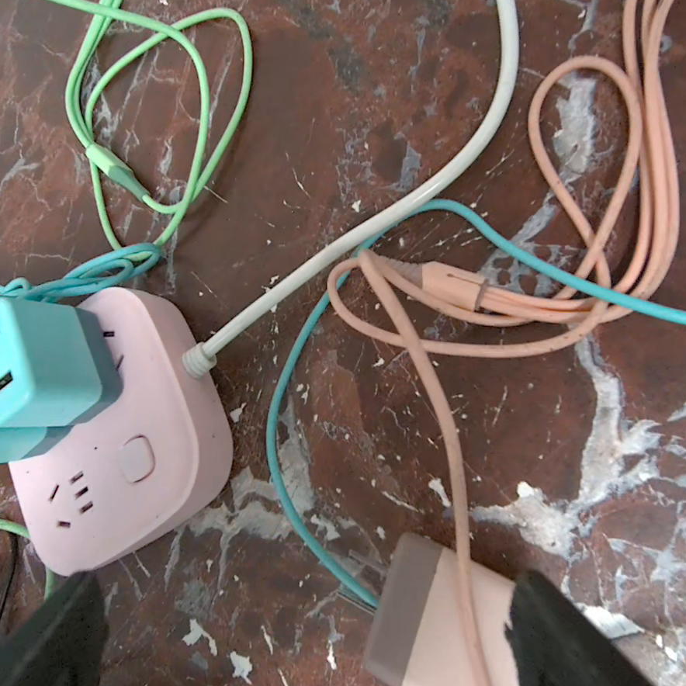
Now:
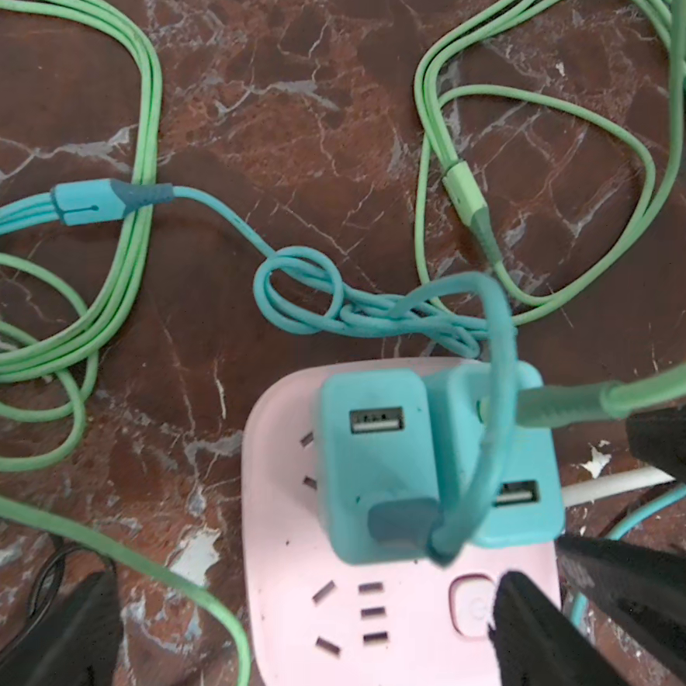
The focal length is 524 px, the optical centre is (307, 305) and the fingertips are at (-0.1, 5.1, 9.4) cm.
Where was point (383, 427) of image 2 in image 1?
out of view
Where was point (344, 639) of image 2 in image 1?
[70, 515]
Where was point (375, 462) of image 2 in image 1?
out of view
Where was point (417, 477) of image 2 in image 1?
out of view
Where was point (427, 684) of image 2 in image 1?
[119, 523]
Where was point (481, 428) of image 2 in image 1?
out of view
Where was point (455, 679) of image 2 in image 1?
[135, 512]
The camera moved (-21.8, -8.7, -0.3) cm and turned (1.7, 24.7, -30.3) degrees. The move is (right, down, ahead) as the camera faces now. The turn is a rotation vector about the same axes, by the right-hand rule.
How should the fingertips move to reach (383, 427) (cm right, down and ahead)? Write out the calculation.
In image 1: out of view, so can't triangulate
Depth ≈ 12.2 cm
Right of the camera = (x − centre x) × depth ÷ focal length = (383 − 307) × 12.2 ÷ 524 = 1.8 cm
Down from the camera = (y − centre y) × depth ÷ focal length = (427 − 305) × 12.2 ÷ 524 = 2.8 cm
Offset = (right, down, depth) − fingertips = (1.8, 2.8, 12.2) − (-0.1, 5.1, 9.4) = (1.9, -2.3, 2.8) cm
Would closing now pinch that exact spot? no
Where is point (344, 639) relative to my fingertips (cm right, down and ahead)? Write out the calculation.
In image 1: (70, 515)
Lens distortion: small
Without the rotation = (70, 515) rotated by (-1.7, -24.7, 30.3) degrees = (-427, 336)
Shift in x = -427 − 344 = -771 px
Pixels from centre = -427 − 307 = -734 px
Depth = (focal length × move right − pixels from centre × move ahead) ÷ shift = (524 × (-21.8) − (-734) × (-0.3)) ÷ (-771) = (-11423.2 − 220.2) ÷ (-771) = -11643.4 ÷ (-771) = 15.1 cm
Right of the camera ≈ 1.1 cm
Down from the camera ≈ 9.0 cm
Offset = (right, down, depth) − fingertips = (1.1, 9.0, 15.1) − (-0.1, 5.1, 9.4) = (1.2, 3.9, 5.7) cm
Would closing now pinch that exact spot? no
